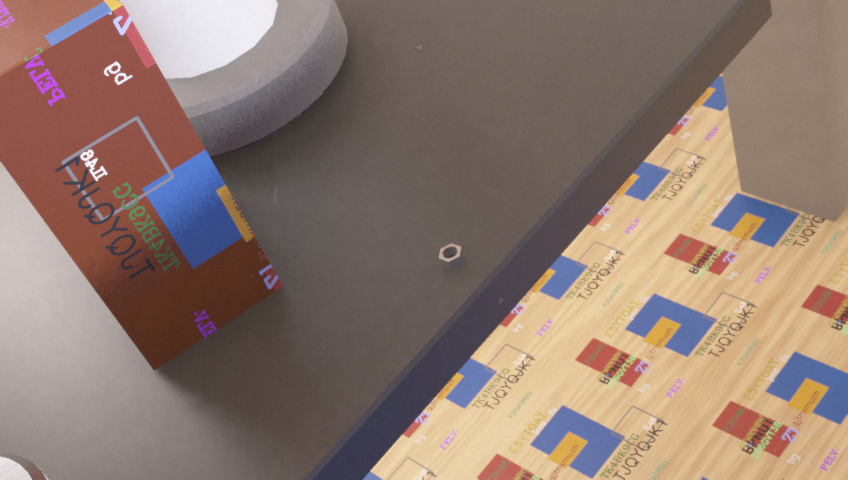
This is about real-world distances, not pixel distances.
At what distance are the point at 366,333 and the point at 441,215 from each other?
0.234 ft

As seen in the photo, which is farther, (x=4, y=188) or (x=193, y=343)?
(x=4, y=188)

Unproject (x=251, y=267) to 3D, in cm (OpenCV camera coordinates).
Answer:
(-7.7, 1.2, 53.7)

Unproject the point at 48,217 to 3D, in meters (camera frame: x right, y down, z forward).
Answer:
(-0.147, -0.009, 0.473)

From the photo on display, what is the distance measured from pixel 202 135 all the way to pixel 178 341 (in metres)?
0.13

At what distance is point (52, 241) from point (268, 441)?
8.11 inches

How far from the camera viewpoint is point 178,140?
48.5 centimetres

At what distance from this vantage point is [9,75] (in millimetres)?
436

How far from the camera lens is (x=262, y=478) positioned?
480 millimetres

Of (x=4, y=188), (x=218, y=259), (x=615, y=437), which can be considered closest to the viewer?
(x=218, y=259)

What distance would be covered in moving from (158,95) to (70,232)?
6.6 centimetres

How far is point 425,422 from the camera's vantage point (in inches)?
54.79

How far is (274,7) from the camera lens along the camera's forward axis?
2.139 ft

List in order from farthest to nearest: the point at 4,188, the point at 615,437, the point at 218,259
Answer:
the point at 615,437, the point at 4,188, the point at 218,259

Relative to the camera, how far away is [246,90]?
61.3cm

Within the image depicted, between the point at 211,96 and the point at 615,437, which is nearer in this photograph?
the point at 211,96

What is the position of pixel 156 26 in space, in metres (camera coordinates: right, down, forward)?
(-0.136, -0.108, 0.611)

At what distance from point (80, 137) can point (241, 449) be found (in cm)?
14.1

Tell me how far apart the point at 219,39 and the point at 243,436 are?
8.83 inches

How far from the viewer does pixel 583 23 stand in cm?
62.3

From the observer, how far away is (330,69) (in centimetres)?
64.5

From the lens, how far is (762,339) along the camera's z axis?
1.33 meters
